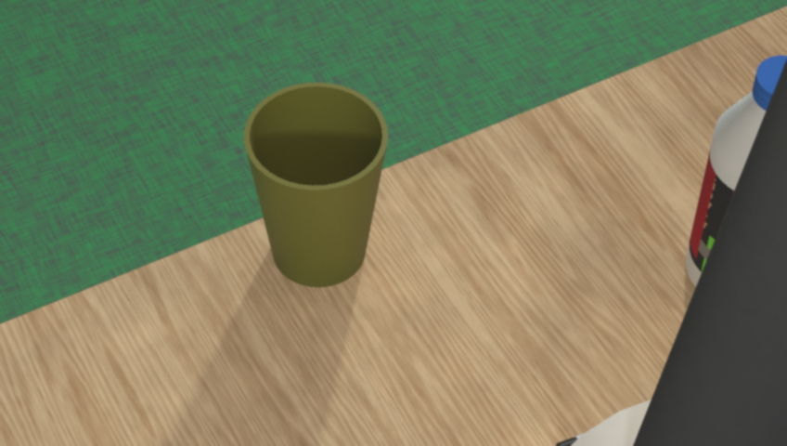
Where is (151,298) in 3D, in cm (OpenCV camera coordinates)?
(-13.5, 4.2, 102.0)

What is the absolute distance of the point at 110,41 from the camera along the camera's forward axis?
231.2 centimetres

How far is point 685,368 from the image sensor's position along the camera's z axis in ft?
2.345

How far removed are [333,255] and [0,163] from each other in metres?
1.262

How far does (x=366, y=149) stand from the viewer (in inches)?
39.43

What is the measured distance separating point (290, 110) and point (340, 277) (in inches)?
3.91

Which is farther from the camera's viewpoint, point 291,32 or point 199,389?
point 291,32

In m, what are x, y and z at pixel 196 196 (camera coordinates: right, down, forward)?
(-0.232, -0.031, 2.154)

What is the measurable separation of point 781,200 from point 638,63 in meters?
1.692

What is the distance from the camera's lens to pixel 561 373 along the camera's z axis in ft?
3.258

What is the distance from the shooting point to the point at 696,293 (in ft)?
2.305

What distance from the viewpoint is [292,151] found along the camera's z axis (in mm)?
1017

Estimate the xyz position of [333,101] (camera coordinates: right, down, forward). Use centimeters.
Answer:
(-3.3, -6.6, 99.5)

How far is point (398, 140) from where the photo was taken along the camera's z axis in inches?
87.15

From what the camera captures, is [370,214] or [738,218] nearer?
[738,218]

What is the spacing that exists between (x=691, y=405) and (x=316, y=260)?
329 mm

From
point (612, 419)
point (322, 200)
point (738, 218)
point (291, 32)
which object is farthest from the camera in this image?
point (291, 32)

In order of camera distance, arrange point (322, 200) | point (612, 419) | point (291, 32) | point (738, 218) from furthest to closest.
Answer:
point (291, 32) → point (322, 200) → point (612, 419) → point (738, 218)

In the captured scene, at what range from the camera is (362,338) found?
3.298ft

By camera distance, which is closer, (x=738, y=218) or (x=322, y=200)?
(x=738, y=218)

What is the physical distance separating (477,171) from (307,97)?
0.136m

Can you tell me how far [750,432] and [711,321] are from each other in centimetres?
5.2

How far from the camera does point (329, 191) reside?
94.6cm
